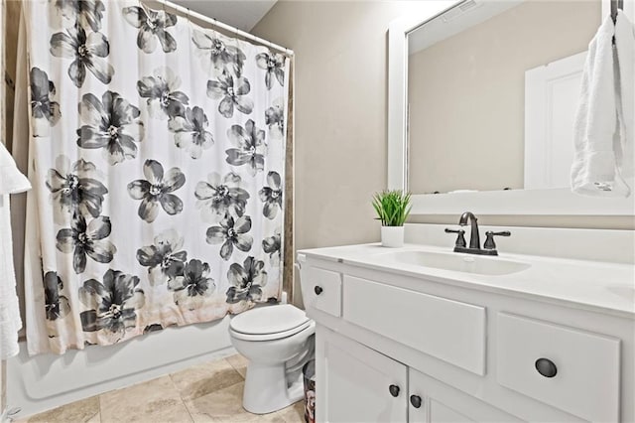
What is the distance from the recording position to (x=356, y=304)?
97 cm

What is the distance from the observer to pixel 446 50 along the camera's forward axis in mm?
1365

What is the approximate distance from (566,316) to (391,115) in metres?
1.19

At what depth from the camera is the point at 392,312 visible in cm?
86

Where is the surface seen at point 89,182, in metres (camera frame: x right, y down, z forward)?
(-1.15, -0.15, 1.59)

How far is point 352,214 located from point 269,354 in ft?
2.71

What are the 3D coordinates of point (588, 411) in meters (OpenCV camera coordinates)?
(0.46, 0.34, 0.53)

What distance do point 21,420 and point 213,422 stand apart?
897 mm

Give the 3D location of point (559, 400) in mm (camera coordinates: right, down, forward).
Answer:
(433, 338, 565)

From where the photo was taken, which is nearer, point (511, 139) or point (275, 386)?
point (511, 139)

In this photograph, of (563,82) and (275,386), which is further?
(275,386)

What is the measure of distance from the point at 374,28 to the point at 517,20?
0.70 meters

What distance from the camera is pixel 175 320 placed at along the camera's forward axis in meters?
1.88

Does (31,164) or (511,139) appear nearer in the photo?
(511,139)

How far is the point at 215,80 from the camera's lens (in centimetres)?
197

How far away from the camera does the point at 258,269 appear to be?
7.11 feet

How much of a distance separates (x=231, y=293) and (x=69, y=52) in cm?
155

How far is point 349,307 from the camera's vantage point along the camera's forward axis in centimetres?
100

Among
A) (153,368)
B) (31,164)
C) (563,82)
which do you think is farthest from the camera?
(153,368)

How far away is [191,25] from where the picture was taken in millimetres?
1879

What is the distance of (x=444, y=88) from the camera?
1379mm

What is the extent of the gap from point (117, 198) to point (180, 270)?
1.73 feet

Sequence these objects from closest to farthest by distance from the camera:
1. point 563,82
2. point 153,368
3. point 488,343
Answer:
point 488,343, point 563,82, point 153,368
